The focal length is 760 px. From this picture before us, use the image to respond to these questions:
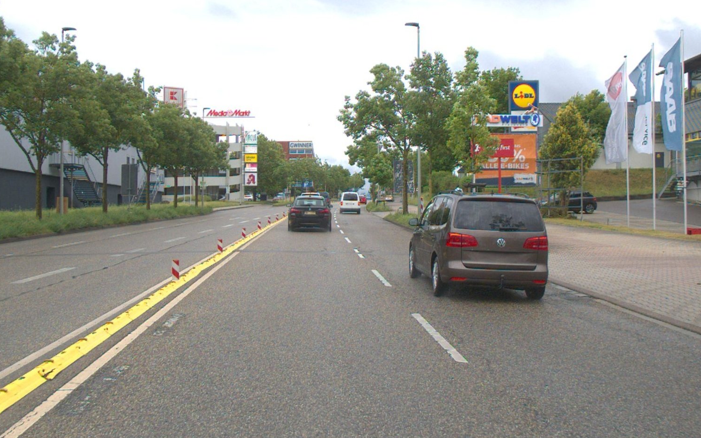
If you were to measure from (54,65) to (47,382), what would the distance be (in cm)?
3419

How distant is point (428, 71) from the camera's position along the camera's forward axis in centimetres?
3508

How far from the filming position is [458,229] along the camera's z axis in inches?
434

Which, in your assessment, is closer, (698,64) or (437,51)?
(437,51)

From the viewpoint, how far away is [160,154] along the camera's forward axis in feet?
185

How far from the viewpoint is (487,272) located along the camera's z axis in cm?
1085

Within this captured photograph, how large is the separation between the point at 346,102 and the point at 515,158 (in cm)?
1936

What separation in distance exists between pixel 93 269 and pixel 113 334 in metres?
8.43

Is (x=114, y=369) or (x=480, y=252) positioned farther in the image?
(x=480, y=252)

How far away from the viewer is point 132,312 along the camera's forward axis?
9227 mm

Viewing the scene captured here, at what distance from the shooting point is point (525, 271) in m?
10.9

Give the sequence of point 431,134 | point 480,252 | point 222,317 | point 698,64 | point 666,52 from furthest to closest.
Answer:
point 698,64 → point 431,134 → point 666,52 → point 480,252 → point 222,317

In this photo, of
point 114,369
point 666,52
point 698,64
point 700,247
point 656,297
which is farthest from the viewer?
point 698,64

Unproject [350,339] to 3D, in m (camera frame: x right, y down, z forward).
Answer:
(0.00, 1.21, 8.03)

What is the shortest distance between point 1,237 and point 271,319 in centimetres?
2181

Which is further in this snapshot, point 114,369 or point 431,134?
point 431,134

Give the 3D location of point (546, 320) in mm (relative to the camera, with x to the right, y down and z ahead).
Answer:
(2447, 1215, 9605)

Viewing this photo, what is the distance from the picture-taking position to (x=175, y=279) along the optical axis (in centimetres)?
1231

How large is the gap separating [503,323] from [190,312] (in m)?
3.96

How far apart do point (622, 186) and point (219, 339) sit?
216ft

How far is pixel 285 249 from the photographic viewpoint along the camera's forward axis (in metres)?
20.3

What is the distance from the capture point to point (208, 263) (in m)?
15.7

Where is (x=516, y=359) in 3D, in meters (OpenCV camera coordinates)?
(1.57, 1.26, 7.26)
